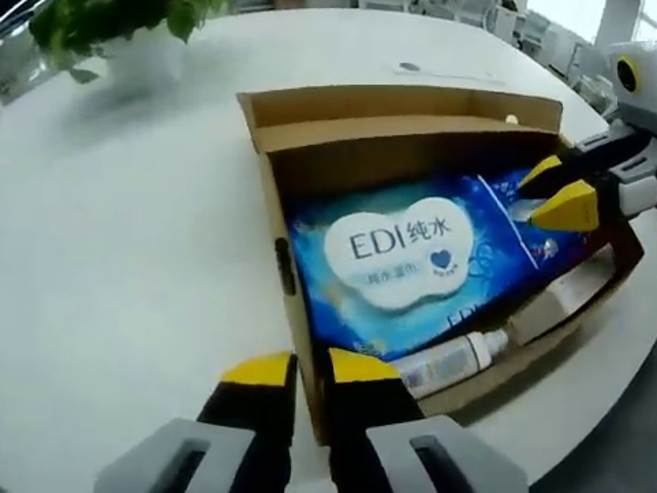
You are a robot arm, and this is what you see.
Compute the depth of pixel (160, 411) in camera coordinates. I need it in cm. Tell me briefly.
Estimated at 15.2 centimeters.
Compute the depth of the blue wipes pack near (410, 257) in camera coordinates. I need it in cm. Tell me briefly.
Estimated at 18.9 centimeters.
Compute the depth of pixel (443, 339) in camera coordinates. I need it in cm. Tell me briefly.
Estimated at 17.1 centimeters.
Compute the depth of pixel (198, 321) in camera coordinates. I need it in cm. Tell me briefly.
Estimated at 19.3 centimeters.
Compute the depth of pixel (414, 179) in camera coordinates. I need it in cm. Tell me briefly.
Estimated at 21.2 centimeters.
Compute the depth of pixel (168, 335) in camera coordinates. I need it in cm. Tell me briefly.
Estimated at 18.4 centimeters.
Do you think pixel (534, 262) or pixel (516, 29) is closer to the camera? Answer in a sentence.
Pixel (534, 262) is nearer.
